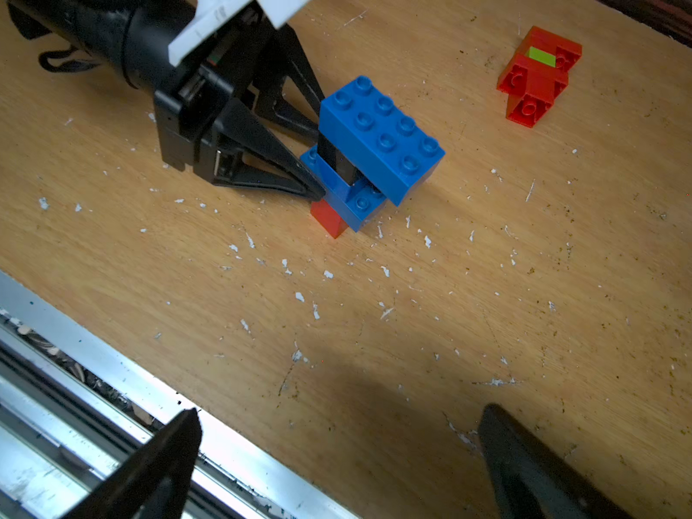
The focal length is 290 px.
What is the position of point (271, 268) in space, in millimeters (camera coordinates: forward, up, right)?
(235, -7, -61)

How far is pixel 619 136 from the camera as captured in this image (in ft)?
1.182

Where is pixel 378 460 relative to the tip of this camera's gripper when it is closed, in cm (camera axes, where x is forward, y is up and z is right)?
(10.9, -8.1, 2.6)

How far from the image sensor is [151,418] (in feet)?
0.667

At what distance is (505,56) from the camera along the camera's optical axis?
375 mm

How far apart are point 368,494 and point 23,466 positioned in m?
0.215

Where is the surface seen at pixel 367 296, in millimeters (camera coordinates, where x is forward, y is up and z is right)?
(241, -29, 17)

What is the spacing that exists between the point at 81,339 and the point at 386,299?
226 millimetres

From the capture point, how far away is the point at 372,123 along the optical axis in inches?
5.88

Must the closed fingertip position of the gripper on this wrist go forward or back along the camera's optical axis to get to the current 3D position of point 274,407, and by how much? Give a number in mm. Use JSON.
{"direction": "forward", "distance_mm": 108}

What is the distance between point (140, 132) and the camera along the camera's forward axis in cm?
25.5

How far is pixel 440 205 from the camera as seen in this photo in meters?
0.284

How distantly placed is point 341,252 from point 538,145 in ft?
0.847

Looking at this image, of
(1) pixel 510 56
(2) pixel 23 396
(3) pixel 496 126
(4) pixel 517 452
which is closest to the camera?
(4) pixel 517 452

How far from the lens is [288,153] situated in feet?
0.616

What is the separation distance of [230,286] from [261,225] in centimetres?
5.5

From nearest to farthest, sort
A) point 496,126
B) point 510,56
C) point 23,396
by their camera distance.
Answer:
point 23,396, point 496,126, point 510,56

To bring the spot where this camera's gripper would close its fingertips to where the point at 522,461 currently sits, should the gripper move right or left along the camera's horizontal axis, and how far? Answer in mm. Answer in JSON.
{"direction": "right", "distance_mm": 49}

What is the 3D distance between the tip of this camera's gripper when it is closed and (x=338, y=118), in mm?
130

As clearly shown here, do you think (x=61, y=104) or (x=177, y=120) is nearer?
(x=177, y=120)

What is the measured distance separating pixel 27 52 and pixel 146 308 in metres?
0.273

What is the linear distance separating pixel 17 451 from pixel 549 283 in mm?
412

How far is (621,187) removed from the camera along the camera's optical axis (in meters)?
0.332

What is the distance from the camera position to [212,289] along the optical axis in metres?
0.222

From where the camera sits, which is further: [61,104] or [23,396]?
[61,104]

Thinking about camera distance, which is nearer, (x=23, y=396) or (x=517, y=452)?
(x=517, y=452)

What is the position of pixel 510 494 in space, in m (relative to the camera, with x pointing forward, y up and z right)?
(0.083, -0.061, 0.045)
